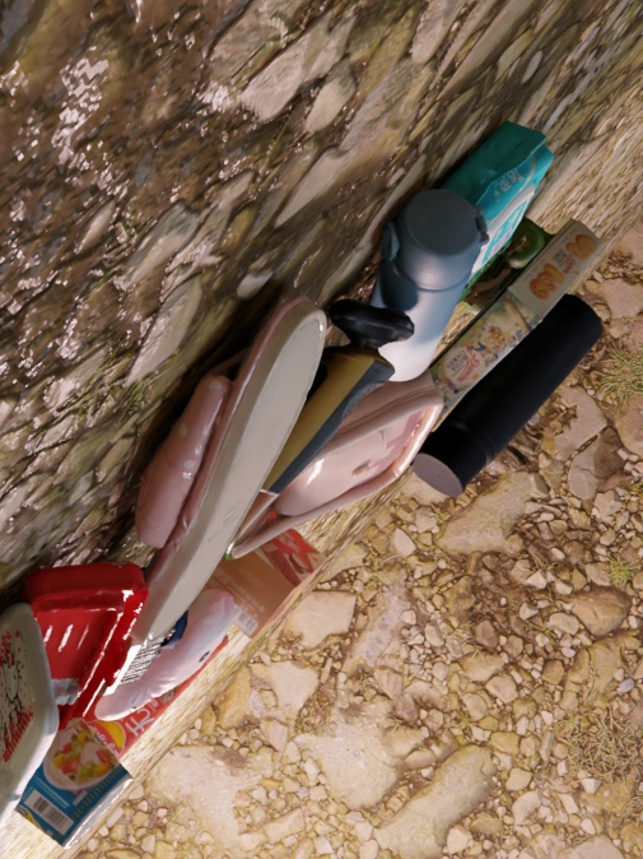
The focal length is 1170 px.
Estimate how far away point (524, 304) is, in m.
1.10
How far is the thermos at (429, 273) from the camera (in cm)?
86.0
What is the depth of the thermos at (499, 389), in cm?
117.9
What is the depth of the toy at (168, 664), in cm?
106.3
